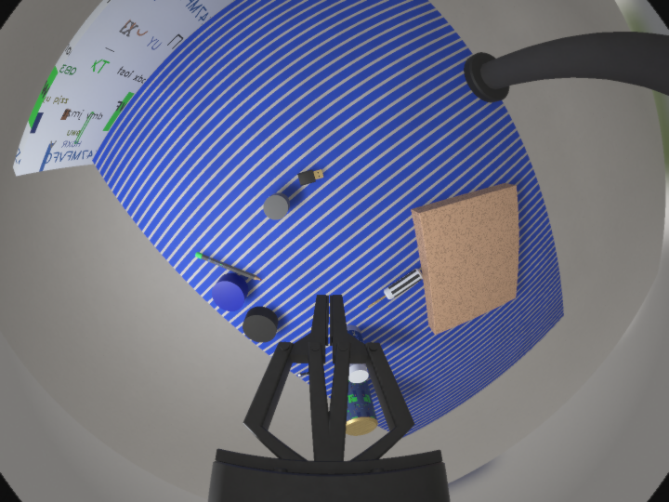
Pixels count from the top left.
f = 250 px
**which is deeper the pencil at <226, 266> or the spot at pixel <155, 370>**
That would be the spot at pixel <155, 370>.

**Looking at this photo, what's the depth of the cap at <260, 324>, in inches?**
Around 14.9 in.

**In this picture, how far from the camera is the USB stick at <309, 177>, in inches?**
The USB stick at <309, 177> sits about 12.9 in away.

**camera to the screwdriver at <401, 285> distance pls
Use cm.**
I'd estimate 38.5 cm.

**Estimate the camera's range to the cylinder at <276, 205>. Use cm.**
The cylinder at <276, 205> sits about 31.7 cm away.

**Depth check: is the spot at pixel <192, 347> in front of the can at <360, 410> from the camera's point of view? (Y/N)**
N

